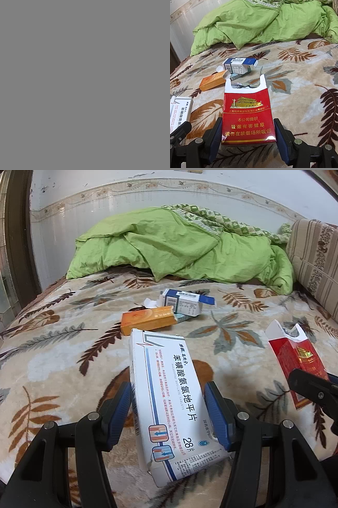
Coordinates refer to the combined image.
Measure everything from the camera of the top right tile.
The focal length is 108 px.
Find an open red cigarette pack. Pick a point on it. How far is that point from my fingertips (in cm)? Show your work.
Where the fingertips would meet: at (248, 120), depth ≈ 12.9 cm
Open red cigarette pack: at (247, 117), depth ≈ 11.2 cm
Ahead = object depth − fingertip depth = 11.2 − 12.9 = -1.7 cm
Right of the fingertips ≈ -0.1 cm
Down from the fingertips ≈ -0.8 cm
Total distance = √(ahead² + right² + down²) = √((-1.7)² + (-0.1)² + (-0.8)²) = 1.9 cm
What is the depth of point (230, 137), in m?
0.099
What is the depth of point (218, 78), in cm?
30.5
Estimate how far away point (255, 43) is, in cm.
57.5
